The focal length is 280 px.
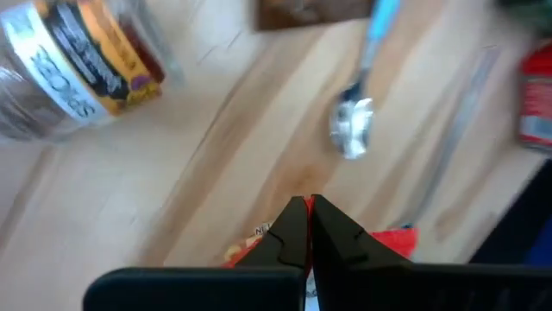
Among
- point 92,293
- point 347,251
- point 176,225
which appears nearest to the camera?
point 92,293

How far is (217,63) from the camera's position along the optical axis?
0.132 meters

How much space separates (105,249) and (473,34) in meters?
0.262

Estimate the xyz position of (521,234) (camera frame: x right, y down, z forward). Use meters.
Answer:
(0.285, 0.089, 0.324)

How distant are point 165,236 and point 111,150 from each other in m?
0.056

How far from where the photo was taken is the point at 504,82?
219 millimetres

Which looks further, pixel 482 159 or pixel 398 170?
pixel 482 159

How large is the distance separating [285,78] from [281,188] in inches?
2.61

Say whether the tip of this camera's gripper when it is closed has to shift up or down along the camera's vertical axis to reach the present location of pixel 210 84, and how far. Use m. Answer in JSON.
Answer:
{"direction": "up", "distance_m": 0.054}

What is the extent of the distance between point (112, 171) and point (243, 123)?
2.64 inches

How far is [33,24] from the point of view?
7.6cm

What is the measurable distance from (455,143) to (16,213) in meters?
0.281

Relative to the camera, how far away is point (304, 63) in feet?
0.488

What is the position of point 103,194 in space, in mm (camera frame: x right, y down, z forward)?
(-84, 18, 133)

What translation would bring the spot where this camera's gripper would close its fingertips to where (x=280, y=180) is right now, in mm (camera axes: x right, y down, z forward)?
(-9, -6, 61)

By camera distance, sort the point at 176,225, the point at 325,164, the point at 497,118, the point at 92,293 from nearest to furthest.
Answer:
the point at 92,293
the point at 176,225
the point at 325,164
the point at 497,118

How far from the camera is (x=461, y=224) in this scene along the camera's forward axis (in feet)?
0.903

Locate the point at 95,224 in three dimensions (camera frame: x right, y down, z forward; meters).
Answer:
(-0.091, 0.033, 0.137)

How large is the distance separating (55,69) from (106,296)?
7.1cm

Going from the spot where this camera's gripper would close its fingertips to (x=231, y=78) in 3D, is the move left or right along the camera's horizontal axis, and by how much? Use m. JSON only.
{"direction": "left", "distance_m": 0.033}

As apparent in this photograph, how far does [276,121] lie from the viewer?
0.508 ft

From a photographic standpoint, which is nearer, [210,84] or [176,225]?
[210,84]

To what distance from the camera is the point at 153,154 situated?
0.136 metres

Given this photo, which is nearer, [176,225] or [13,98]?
[13,98]

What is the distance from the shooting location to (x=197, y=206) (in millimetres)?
156

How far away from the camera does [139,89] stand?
91 mm

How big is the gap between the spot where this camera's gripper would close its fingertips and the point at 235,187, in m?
0.061
